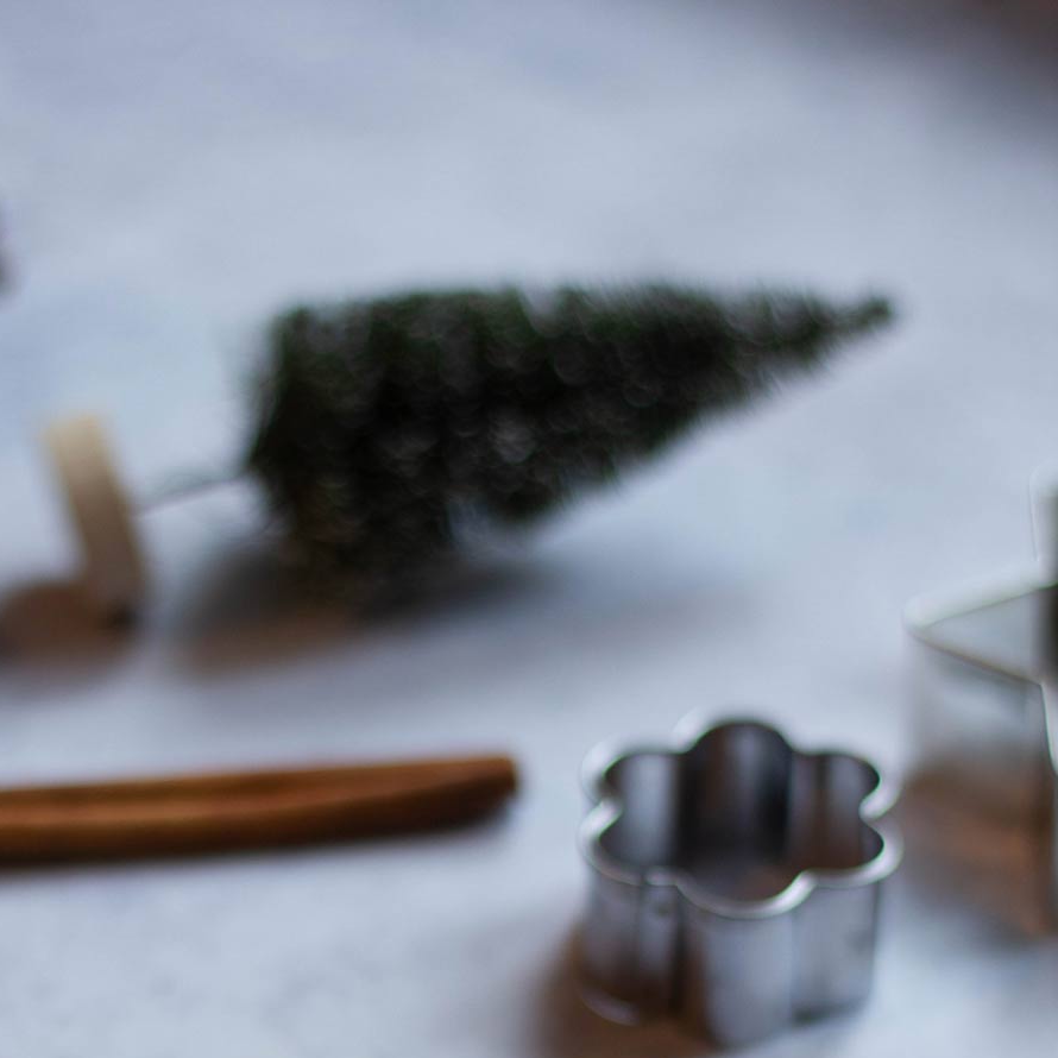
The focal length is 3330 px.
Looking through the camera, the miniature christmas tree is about 19 inches away.
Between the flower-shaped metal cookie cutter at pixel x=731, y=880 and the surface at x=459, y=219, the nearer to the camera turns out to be the flower-shaped metal cookie cutter at pixel x=731, y=880.
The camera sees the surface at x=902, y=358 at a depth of 21 inches.
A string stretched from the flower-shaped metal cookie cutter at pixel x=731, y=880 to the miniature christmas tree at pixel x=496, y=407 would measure 3 inches.
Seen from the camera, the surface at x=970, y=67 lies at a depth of 24 inches.
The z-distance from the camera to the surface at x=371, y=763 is 18 inches.
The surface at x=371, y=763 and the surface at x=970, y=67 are 9 inches apart.
